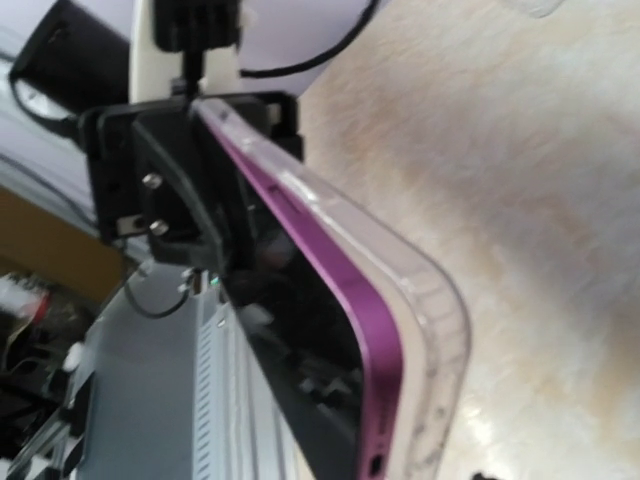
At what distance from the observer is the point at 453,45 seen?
44.6 cm

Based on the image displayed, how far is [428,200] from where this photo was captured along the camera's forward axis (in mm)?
368

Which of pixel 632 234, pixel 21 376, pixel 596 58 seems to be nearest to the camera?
pixel 632 234

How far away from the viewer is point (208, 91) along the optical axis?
0.227 metres

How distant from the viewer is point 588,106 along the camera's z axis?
291 millimetres

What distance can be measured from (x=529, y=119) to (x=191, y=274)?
1.479 feet

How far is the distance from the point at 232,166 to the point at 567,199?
20.8 cm

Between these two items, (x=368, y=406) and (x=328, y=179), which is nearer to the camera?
(x=368, y=406)

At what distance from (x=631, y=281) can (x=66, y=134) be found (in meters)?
0.368

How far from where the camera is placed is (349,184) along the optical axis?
466 mm

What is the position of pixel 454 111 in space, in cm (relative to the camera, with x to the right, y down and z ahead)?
(11.2, -10.4, 39.7)

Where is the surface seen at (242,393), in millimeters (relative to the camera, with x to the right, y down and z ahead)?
(-62, 130, 422)

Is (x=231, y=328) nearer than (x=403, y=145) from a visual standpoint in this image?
No

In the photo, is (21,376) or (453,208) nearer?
(453,208)

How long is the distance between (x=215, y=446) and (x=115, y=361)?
0.371 metres

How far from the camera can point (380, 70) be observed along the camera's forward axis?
21.04 inches

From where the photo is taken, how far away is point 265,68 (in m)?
0.684

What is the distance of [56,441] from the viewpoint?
2.488ft

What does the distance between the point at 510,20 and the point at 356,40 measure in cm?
26.9

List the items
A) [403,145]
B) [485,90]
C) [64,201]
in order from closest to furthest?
[485,90]
[403,145]
[64,201]

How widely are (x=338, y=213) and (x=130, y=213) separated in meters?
0.146

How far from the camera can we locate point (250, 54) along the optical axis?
0.671 metres

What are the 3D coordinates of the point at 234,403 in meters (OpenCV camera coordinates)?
(-0.069, 0.140, 0.424)
